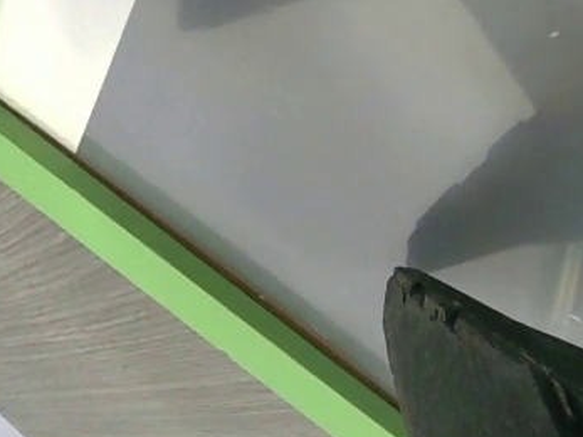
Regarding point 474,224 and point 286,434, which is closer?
point 474,224

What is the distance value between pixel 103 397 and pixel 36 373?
1.91 inches

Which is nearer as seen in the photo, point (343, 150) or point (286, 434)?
point (343, 150)

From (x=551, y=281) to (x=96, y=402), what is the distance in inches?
9.57

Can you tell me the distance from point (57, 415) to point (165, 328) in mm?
165

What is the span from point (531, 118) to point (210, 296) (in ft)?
0.32

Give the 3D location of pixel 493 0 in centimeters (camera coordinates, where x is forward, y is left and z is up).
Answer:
(11.8, -3.1, 3.4)

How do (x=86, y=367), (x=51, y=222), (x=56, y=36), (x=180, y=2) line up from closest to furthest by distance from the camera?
(x=180, y=2) < (x=56, y=36) < (x=51, y=222) < (x=86, y=367)

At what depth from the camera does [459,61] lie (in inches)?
5.02

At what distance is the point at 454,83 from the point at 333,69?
0.073ft

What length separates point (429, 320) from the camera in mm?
130

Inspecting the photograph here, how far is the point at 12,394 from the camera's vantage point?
0.39 meters

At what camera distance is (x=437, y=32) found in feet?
0.41

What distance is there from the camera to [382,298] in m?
0.18

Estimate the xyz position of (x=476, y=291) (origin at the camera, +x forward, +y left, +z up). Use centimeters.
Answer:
(16.6, -3.9, -1.6)

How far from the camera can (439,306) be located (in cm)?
12.6

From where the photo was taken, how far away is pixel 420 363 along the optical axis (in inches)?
5.32

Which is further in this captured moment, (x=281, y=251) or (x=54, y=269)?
(x=54, y=269)

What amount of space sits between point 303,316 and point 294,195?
0.04 metres

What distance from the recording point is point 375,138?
146 mm

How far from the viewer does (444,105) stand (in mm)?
135

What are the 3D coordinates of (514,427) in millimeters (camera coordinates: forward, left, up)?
(100, -28, -27)

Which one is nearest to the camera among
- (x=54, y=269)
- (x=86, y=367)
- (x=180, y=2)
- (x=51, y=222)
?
(x=180, y=2)
